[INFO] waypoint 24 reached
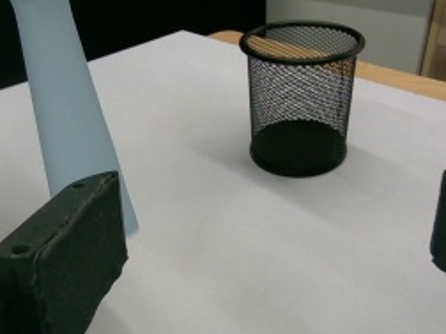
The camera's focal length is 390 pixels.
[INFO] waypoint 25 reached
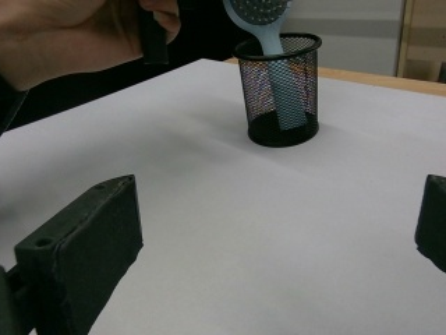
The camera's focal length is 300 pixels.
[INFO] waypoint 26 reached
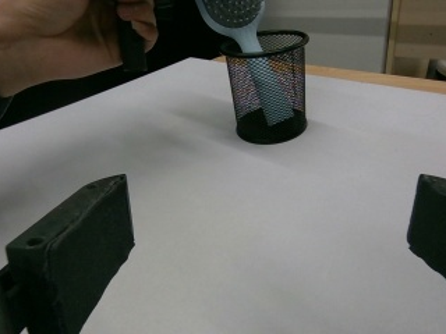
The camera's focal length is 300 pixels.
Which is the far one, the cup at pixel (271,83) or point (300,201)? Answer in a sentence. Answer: Between point (300,201) and the cup at pixel (271,83), the one that lies farther from the camera is the cup at pixel (271,83).
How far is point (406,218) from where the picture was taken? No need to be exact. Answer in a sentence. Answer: Point (406,218) sits 8 in from the camera.
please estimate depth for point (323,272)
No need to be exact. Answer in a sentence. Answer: The estimated depth of point (323,272) from the camera is 7 in.
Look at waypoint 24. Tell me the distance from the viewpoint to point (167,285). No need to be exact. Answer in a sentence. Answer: Point (167,285) is at a depth of 9 in.
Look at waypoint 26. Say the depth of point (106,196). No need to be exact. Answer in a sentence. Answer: The scene depth at point (106,196) is 3 in.
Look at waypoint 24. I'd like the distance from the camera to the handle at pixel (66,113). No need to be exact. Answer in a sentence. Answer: The handle at pixel (66,113) lies at roughly 6 in from the camera.
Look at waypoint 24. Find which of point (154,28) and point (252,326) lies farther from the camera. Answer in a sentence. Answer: In terms of distance to the camera, between point (154,28) and point (252,326) the larger belongs to point (154,28).
